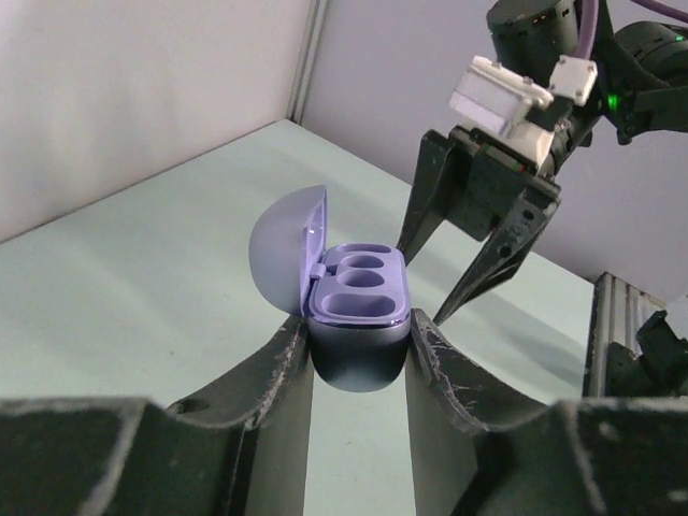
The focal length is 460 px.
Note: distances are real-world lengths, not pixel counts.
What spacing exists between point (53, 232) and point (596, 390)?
0.749 metres

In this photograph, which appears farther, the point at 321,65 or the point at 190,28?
the point at 321,65

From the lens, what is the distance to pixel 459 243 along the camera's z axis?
2.688ft

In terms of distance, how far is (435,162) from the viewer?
0.306 meters

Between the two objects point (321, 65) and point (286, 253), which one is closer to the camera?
point (286, 253)

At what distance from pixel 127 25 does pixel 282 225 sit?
56.0 centimetres

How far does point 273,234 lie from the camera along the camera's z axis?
0.426 ft

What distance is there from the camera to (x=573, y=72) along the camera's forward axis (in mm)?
234

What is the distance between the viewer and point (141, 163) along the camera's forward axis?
69.7 centimetres

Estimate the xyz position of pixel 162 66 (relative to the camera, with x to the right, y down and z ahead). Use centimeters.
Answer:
(-24.5, -26.1, 63.9)

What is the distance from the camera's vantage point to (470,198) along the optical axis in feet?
1.088

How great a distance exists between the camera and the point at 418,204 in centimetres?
32.7

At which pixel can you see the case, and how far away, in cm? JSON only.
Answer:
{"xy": [359, 299], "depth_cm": 12.2}

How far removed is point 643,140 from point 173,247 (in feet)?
2.489

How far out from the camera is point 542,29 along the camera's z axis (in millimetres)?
289

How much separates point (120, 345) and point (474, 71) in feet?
1.451

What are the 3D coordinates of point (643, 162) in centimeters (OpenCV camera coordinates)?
(51.2, -16.3, 75.9)

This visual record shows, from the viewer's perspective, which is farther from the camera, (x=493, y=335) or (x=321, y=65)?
(x=321, y=65)
